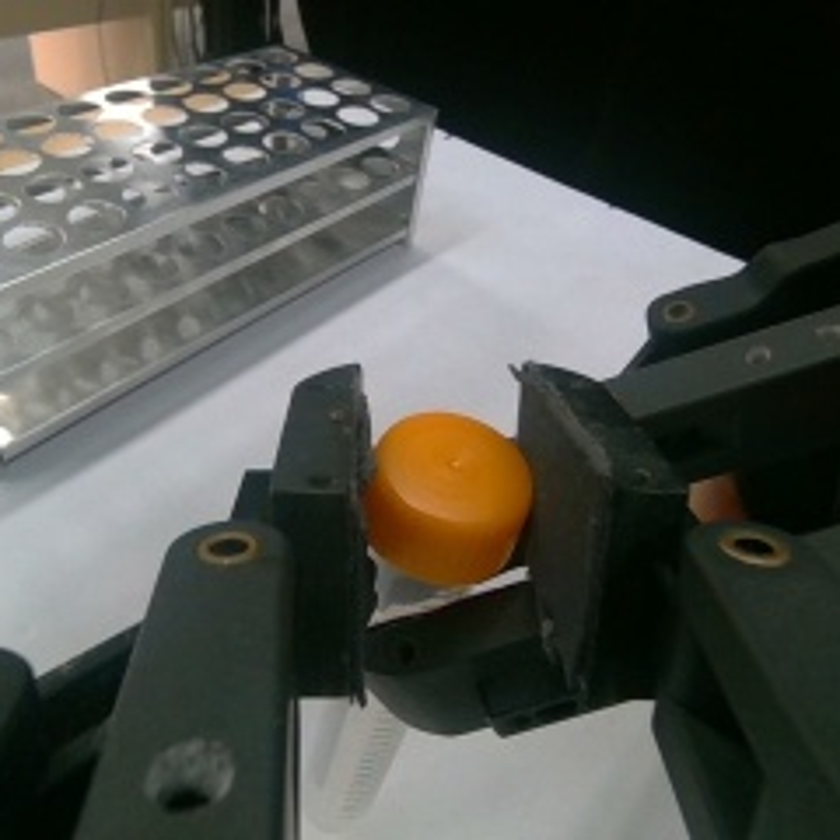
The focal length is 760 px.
> How wide does the orange-capped tube measure? Tell me briefly.
Maybe 1.9 cm.
